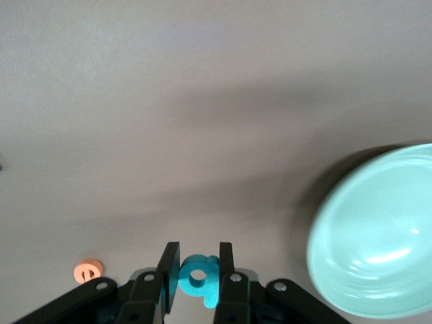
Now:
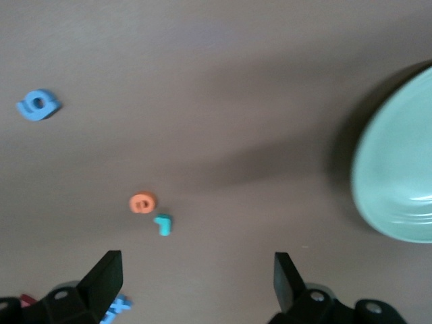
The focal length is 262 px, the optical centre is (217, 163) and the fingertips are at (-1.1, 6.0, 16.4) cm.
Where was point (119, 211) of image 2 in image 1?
[63, 280]
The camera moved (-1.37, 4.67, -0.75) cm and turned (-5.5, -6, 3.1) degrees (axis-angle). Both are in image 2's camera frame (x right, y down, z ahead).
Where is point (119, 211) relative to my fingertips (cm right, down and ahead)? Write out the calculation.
Match in image 1: (63, 280)
Lens distortion: small
Corrected for the turn = (63, 280) rotated by (5.5, 6, -3.1) degrees = (108, 253)
Shift in y = 253 − 211 = 42 px
Pixels from centre = 253 − 163 = 90 px
Depth = (focal length × move down − pixels from centre × move ahead) ÷ shift = (262 × 4.67 − 90 × (-0.75)) ÷ 42 = (1223.54 − (-67.5)) ÷ 42 = 1291.04 ÷ 42 = 30.7 cm
Right of the camera = (x − centre x) × depth ÷ focal length = (119 − 217) × 30.7 ÷ 262 = -11.5 cm
Down from the camera = (y − centre y) × depth ÷ focal length = (211 − 163) × 30.7 ÷ 262 = 5.6 cm
From the fingertips = (right, down, depth) − fingertips = (-11.5, 5.6, 30.7) − (-1.1, 6.0, 16.4) = (-10.4, -0.4, 14.3) cm
Between the fingers? no
